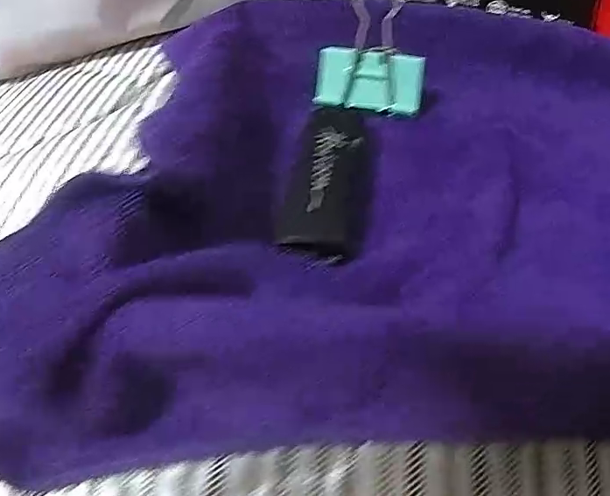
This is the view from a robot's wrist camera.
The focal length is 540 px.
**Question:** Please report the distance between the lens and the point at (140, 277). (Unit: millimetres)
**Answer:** About 111 mm from the camera.

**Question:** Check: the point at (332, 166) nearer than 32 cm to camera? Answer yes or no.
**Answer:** Yes

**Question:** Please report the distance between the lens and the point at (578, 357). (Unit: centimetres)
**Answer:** Maybe 9.9 cm.

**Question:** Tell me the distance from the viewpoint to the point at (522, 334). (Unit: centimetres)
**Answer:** Estimated at 10.1 cm.

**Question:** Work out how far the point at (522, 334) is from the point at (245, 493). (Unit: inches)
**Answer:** Somewhere around 2.8 in.

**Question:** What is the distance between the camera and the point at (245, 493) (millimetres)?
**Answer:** Somewhere near 113 mm.

